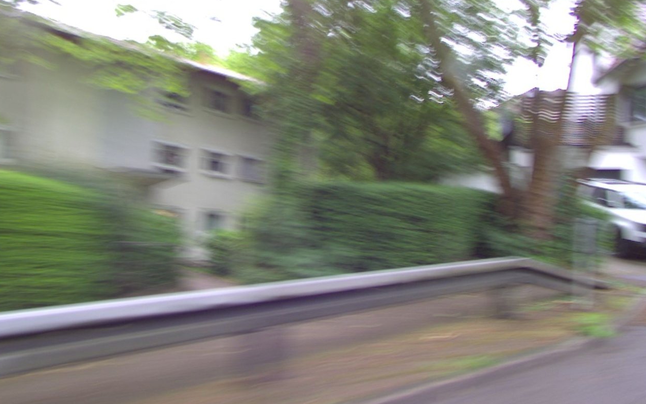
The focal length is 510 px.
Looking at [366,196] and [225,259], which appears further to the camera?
[225,259]

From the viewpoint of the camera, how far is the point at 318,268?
7871 millimetres

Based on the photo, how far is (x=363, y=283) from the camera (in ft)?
26.5

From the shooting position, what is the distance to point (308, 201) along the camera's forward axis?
340 inches

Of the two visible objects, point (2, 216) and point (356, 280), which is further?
point (356, 280)

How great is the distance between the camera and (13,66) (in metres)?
5.22

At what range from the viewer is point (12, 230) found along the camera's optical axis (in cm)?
410

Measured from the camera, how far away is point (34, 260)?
173 inches

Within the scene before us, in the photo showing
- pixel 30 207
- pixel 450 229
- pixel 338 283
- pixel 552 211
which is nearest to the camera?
pixel 30 207

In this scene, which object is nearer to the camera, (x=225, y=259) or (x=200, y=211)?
(x=225, y=259)

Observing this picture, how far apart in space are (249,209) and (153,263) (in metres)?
2.08

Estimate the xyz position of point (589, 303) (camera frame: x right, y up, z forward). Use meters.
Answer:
(3.62, -1.34, 7.61)

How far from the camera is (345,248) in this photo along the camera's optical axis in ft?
27.0

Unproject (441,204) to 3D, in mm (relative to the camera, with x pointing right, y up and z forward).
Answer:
(2195, -42, 10048)

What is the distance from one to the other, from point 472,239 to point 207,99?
14.0m

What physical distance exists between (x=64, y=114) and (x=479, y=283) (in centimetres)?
1511

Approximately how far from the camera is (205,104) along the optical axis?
21.6 metres

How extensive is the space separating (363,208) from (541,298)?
2.89 meters

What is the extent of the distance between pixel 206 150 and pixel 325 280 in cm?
1541

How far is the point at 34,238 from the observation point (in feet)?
14.1

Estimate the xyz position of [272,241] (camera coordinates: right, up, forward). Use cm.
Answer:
(-82, -61, 823)

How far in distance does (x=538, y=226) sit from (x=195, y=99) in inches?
585

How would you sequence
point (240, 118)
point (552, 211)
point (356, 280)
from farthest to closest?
point (240, 118) > point (552, 211) > point (356, 280)
